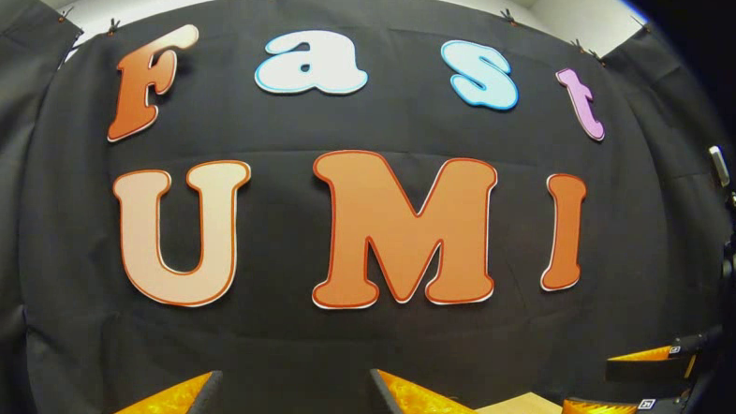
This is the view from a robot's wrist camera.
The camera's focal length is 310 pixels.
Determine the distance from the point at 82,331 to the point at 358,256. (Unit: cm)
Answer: approx. 65.7 cm
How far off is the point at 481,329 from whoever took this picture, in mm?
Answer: approx. 572 mm
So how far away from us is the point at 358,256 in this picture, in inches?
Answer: approx. 20.4 in
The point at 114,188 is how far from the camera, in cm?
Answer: approx. 47.3 cm
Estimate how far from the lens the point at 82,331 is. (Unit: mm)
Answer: approx. 383 mm
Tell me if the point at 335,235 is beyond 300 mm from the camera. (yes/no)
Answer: yes
